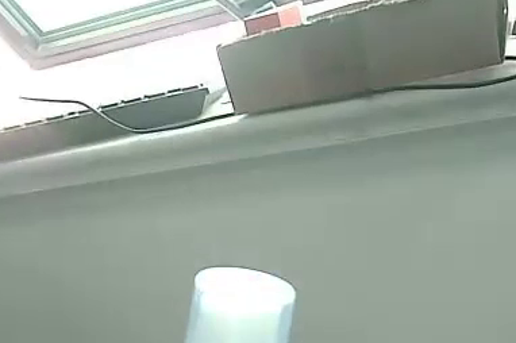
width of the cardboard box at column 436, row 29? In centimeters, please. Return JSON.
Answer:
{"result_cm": 5.2}
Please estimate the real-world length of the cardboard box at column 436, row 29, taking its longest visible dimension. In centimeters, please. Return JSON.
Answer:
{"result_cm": 18.0}
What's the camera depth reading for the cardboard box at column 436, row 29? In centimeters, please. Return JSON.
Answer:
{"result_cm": 35.5}
